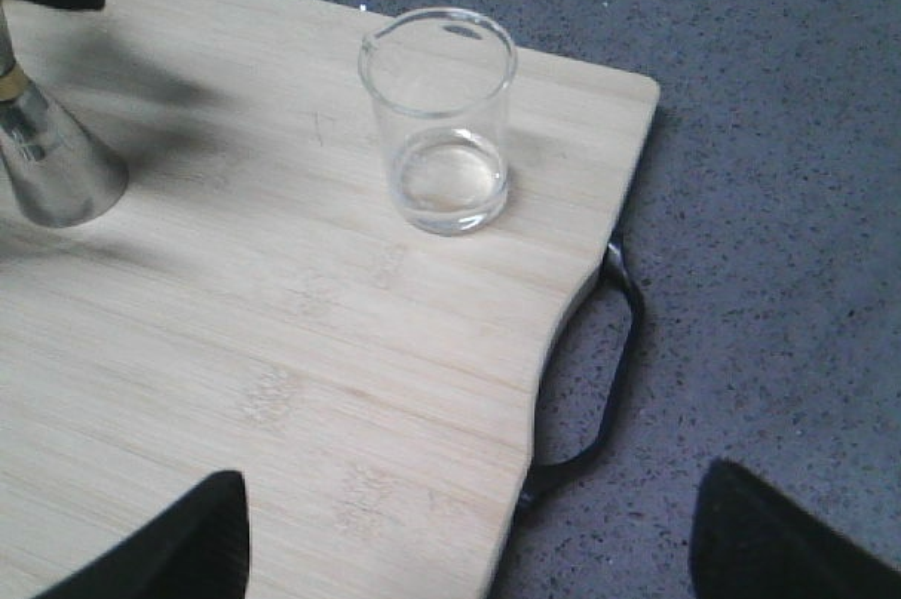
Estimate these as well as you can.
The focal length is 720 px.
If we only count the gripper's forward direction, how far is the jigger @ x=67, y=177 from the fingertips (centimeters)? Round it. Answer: 16 centimeters
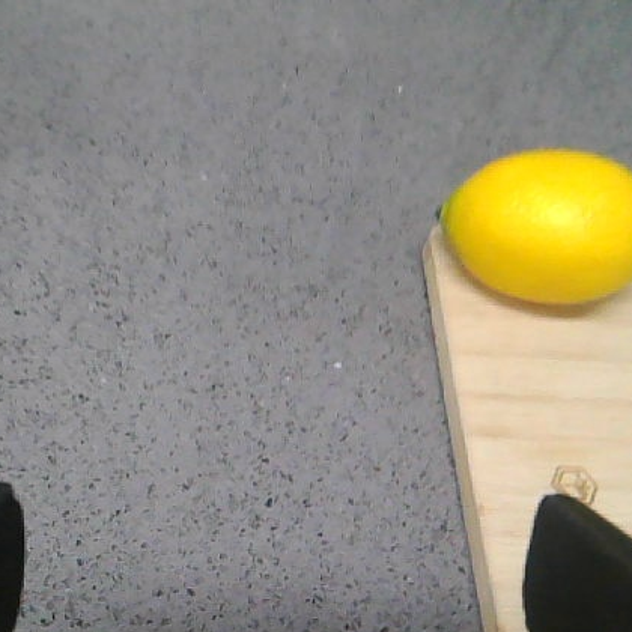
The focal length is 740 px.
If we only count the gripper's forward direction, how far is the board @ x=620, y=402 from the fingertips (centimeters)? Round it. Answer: 19 centimeters
